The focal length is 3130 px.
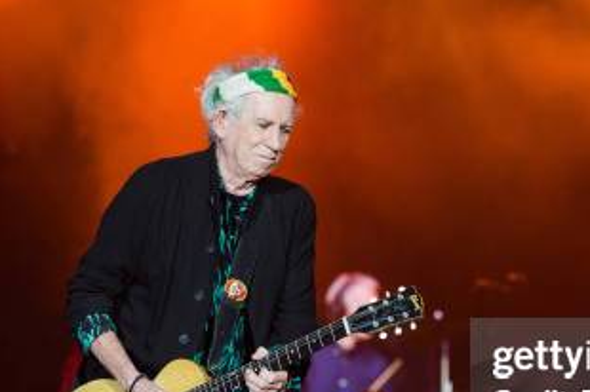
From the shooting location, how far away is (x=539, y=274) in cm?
1886

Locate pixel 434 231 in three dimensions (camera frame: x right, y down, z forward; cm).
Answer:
(84, 21, 1886)

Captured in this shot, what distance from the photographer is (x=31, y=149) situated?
18.4 meters

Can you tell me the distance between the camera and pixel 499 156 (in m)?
18.7

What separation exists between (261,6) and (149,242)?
367 inches

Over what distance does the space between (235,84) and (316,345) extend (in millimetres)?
944

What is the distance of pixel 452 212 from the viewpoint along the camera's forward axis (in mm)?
18781

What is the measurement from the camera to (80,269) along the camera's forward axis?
9100mm

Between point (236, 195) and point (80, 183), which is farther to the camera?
point (80, 183)

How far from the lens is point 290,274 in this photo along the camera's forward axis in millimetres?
9117

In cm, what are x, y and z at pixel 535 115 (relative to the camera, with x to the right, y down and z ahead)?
(143, -48, 1864)

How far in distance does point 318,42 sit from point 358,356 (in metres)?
1.89

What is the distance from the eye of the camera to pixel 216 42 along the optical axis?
18.3 metres

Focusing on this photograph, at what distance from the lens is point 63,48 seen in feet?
60.0

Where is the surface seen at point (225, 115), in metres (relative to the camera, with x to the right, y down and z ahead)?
(-0.20, -0.23, 9.11)

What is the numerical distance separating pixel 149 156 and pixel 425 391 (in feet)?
7.13

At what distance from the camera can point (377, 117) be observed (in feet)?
61.2

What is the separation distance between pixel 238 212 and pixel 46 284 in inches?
365

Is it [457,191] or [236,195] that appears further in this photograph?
[457,191]

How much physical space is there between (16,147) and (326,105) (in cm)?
188

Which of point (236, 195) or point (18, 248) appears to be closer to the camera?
point (236, 195)
